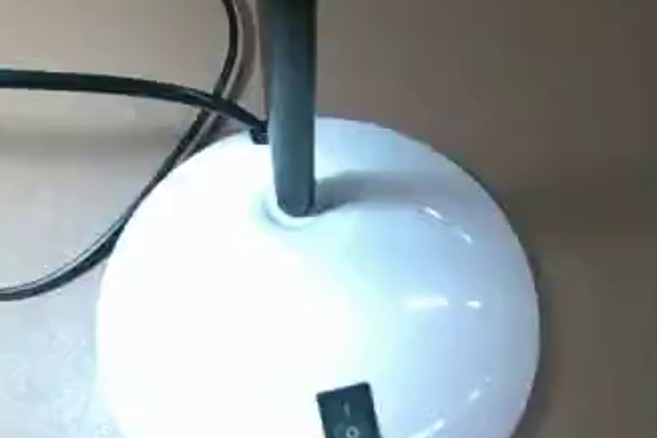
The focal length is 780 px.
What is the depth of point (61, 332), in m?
0.250
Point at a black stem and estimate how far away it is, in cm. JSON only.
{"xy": [290, 91], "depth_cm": 17.0}
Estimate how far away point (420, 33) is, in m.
0.286
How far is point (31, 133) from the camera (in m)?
0.267
